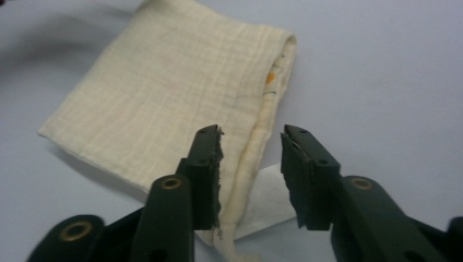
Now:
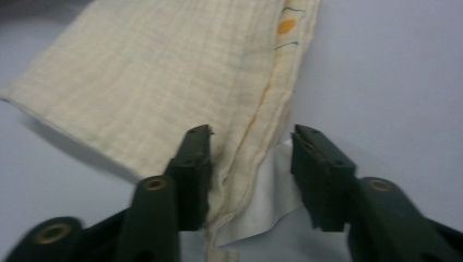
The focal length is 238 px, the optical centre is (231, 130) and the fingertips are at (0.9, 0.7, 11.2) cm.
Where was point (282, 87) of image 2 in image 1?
[264, 129]
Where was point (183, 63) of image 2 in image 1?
[187, 105]
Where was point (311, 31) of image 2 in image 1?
[286, 83]
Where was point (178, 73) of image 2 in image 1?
[183, 113]
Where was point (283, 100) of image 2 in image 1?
[266, 139]
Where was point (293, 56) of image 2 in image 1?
[271, 103]
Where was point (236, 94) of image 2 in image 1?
[230, 126]
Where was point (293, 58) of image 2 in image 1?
[271, 105]
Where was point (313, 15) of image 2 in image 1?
[288, 72]
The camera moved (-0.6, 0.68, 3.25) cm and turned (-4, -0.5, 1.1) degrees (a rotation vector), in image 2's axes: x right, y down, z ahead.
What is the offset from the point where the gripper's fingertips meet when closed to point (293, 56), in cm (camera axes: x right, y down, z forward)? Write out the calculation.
In image 1: (271, 103)
Lens distortion: small
Corrected for the turn = (271, 103) rotated by (4, 0.5, -1.1) degrees = (273, 85)
Shift in y = 85 - 56 = 29 px
Pixels from centre = 85 - 130 = -45 px
Depth = (focal length × move down - pixels from centre × move ahead) / shift = (238 × 0.68 - (-45) × 3.25) / 29 = (161.84 - (-146.25)) / 29 = 308.09 / 29 = 10.6 cm
Right of the camera = (x - centre x) × depth / focal length = (293 - 231) × 10.6 / 238 = 2.8 cm
Down from the camera = (y - centre y) × depth / focal length = (56 - 130) × 10.6 / 238 = -3.3 cm
Offset = (right, down, depth) - fingertips = (2.8, -3.3, 10.6) - (0.9, 0.7, 11.2) = (1.9, -4.0, -0.6) cm
Between the fingers? no
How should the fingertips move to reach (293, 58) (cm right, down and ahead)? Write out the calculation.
In image 1: (271, 105)
Lens distortion: small
Corrected for the turn = (271, 105) rotated by (4, 0.5, -1.1) degrees = (273, 87)
Shift in y = 87 - 58 = 29 px
Pixels from centre = 87 - 130 = -43 px
Depth = (focal length × move down - pixels from centre × move ahead) / shift = (238 × 0.68 - (-43) × 3.25) / 29 = (161.84 - (-139.75)) / 29 = 301.59 / 29 = 10.4 cm
Right of the camera = (x - centre x) × depth / focal length = (293 - 231) × 10.4 / 238 = 2.7 cm
Down from the camera = (y - centre y) × depth / focal length = (58 - 130) × 10.4 / 238 = -3.1 cm
Offset = (right, down, depth) - fingertips = (2.7, -3.1, 10.4) - (0.9, 0.7, 11.2) = (1.8, -3.8, -0.8) cm
Between the fingers? no
